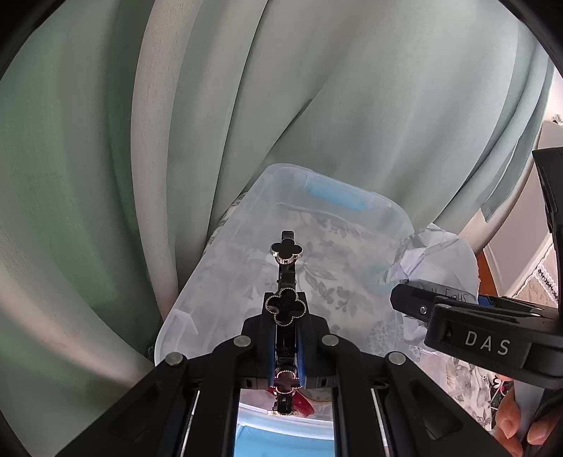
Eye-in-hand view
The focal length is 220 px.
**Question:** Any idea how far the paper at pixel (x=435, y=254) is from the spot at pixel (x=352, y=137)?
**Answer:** I get 28.4 centimeters.

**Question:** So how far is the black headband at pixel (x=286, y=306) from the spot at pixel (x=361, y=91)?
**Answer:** Around 33.1 centimeters, point to point.

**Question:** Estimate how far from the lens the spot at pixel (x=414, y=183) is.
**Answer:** I'd say 37.8 centimeters.

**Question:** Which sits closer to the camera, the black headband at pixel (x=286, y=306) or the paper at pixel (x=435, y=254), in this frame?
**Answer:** It looks like the black headband is nearer.

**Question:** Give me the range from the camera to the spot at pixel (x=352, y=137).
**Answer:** It's about 33.9 centimeters away.

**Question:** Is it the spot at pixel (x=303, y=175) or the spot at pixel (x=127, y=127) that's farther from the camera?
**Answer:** The spot at pixel (x=303, y=175) is farther.

